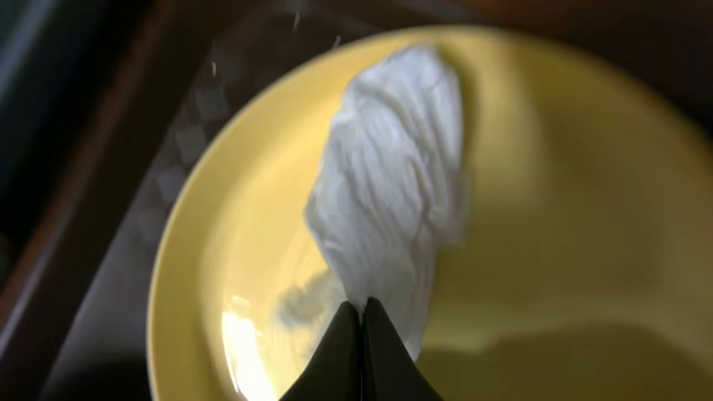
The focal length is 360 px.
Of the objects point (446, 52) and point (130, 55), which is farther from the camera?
point (130, 55)

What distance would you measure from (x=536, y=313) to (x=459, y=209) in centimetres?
4.6

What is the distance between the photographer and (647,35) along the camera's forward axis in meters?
0.13

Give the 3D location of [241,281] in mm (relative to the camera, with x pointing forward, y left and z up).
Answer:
(133, 41, -30)

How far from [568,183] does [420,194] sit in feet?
0.18

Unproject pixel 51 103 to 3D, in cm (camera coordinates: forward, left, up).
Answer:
(13.6, 11.4, 3.6)

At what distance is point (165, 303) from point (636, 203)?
16.3 cm

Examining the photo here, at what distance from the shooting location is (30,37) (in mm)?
117

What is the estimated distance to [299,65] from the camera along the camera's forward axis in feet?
0.46

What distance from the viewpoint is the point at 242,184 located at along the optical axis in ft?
0.43

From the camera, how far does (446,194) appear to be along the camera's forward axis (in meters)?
0.12

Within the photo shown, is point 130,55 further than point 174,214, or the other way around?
point 130,55

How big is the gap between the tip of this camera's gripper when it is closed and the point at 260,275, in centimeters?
5.1

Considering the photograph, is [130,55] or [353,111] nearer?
[353,111]

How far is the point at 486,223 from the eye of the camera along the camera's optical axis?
130 millimetres

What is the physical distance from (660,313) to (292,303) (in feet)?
0.41

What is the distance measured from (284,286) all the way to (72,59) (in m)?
0.12

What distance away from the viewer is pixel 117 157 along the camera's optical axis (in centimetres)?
14.3

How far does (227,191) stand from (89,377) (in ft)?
0.30

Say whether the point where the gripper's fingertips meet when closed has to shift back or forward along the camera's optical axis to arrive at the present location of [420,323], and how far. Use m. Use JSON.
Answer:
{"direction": "forward", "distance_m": 0.031}

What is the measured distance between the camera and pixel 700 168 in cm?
11.3

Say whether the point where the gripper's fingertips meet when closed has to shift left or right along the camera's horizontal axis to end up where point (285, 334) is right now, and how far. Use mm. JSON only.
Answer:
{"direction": "left", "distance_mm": 24}

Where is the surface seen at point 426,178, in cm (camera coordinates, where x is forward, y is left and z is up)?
(11.9, -2.4, 0.7)

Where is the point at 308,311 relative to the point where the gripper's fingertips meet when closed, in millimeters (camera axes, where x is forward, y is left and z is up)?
(34, 16, -5)

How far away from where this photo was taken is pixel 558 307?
0.413ft
